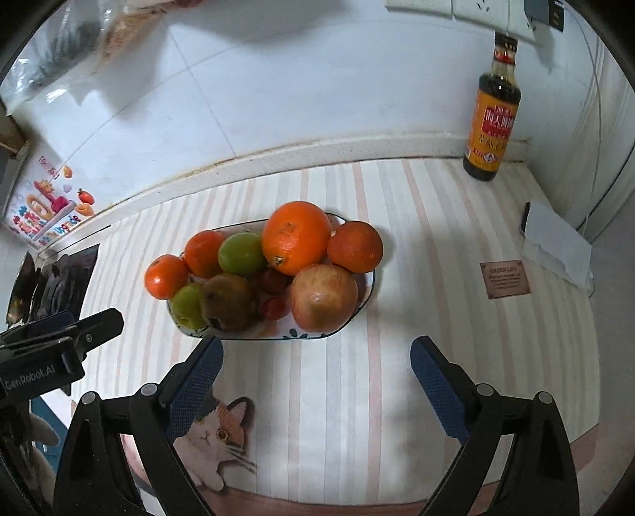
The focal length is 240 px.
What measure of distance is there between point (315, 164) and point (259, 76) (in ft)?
0.586

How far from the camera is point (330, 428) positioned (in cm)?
21.6

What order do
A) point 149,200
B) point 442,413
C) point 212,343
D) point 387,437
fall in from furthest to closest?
point 149,200 → point 387,437 → point 212,343 → point 442,413

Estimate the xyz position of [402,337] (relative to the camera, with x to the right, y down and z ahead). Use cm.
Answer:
(9.3, 7.2, 24.5)

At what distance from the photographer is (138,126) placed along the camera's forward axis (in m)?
0.281

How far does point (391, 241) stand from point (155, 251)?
40.2cm

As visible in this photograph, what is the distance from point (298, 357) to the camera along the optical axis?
0.846 ft

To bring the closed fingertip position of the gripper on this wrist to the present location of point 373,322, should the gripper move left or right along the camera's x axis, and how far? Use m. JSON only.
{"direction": "right", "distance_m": 0.062}

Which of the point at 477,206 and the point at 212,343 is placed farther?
the point at 477,206

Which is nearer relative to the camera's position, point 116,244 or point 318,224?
point 318,224

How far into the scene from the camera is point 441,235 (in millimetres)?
288

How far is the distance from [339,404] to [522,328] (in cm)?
23.6

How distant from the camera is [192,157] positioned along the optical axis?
36.7cm

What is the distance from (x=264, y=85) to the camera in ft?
0.859

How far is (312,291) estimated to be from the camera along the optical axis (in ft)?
0.671

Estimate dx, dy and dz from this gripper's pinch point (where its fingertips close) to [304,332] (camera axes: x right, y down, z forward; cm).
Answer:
(-1.2, 2.8, 11.6)

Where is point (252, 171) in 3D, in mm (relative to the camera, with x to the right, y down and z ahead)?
(-111, -173, 396)

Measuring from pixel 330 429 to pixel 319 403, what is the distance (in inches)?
1.25

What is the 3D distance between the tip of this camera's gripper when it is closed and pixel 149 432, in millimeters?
96

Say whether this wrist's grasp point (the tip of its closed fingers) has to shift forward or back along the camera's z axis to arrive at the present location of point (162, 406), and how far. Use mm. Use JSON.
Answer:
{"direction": "back", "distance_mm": 67}

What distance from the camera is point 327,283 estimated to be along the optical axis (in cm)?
20.5

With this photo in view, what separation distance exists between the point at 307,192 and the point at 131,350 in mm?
387

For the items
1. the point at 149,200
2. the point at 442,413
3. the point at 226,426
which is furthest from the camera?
the point at 149,200

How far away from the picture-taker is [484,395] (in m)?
0.063

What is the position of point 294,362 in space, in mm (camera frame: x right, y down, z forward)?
(-23, 102, 256)

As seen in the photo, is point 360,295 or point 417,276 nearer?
point 360,295

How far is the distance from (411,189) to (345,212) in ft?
0.354
